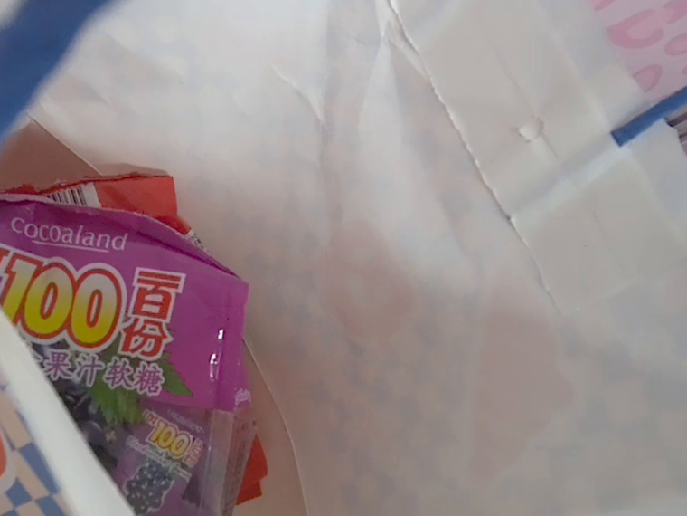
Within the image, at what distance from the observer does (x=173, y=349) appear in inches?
9.02

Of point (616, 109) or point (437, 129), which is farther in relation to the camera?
point (437, 129)

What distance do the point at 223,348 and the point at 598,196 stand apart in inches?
5.51

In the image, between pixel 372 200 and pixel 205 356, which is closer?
pixel 205 356

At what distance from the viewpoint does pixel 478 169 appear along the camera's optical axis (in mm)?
242

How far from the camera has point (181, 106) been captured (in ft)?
0.916

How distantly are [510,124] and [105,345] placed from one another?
161 millimetres

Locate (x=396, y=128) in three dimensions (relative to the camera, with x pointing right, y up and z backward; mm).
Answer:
(17, 46, -252)

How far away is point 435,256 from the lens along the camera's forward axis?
0.862 ft

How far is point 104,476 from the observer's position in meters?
0.068

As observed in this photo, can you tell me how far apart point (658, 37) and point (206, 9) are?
70.0 cm

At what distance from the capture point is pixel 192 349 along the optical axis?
23.3 cm

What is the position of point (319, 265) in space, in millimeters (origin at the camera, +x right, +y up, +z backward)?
(-14, -4, -302)

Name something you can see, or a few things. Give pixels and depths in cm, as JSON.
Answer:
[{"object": "red packet", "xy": [126, 190], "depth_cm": 27.0}, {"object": "purple grape packet", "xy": [117, 328], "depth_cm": 22.0}]

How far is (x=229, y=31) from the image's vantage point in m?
0.247

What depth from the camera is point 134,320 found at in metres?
0.223

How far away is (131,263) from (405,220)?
114mm
